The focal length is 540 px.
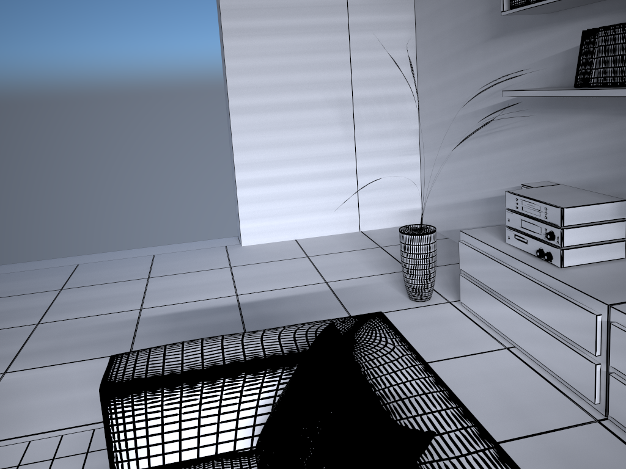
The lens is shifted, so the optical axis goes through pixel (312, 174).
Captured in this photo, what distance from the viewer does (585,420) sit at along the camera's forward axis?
203 centimetres

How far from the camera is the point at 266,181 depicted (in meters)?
4.61

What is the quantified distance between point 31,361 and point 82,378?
0.41 meters

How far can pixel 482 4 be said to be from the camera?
142 inches

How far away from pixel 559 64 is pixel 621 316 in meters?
1.52

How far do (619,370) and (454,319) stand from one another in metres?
1.10

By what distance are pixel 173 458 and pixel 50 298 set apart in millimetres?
2605

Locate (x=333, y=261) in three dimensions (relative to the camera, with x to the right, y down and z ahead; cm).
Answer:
(16, 66, 409)

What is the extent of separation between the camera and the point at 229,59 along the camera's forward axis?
14.4 ft

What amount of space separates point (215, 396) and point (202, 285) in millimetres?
2310

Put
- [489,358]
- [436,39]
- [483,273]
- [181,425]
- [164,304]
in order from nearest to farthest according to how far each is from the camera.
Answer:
[181,425] < [489,358] < [483,273] < [164,304] < [436,39]

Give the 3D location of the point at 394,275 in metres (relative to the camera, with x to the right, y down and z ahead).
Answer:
(0.56, 0.69, 3.70)

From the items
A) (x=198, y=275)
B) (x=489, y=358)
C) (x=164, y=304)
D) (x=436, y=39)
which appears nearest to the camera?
(x=489, y=358)

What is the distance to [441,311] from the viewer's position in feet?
10.1

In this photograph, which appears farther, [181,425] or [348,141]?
[348,141]

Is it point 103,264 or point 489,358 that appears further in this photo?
point 103,264

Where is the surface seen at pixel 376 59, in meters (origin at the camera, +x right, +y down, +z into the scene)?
(0.55, -1.00, 4.67)

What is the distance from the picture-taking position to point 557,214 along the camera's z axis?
2.33 metres

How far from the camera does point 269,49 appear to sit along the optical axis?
4.46m

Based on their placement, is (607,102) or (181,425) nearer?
(181,425)

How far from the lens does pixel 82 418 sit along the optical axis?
7.42 ft

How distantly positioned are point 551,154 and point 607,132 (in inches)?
17.8

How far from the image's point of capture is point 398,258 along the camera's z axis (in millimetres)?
4038
